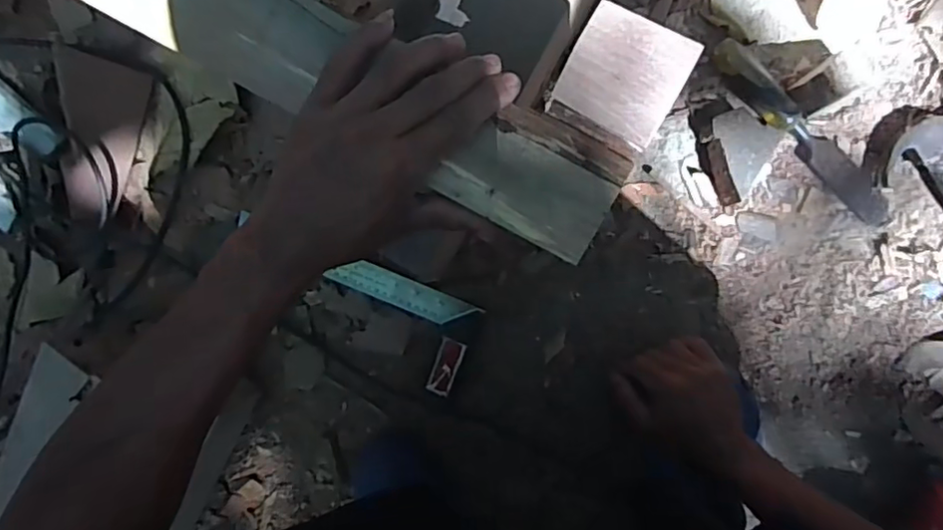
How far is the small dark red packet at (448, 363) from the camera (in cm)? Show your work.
Endpoints: (455, 340), (434, 393)
Real size: about 6.5 cm
Size in pixels = sqrt((455 - 434)^2 + (393 - 340)^2) = 57 px
Focal length: about 580 px
Distance = focal length * real size / size in pixels = 580 * 6.5 / 57 = 66.1 cm
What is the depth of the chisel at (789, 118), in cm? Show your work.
Endpoints: (716, 46), (883, 224)
Real size: about 25.1 cm
Size in pixels = sqrt((883 - 716)^2 + (224 - 46)^2) = 244 px
Distance = focal length * real size / size in pixels = 580 * 25.1 / 244 = 59.7 cm
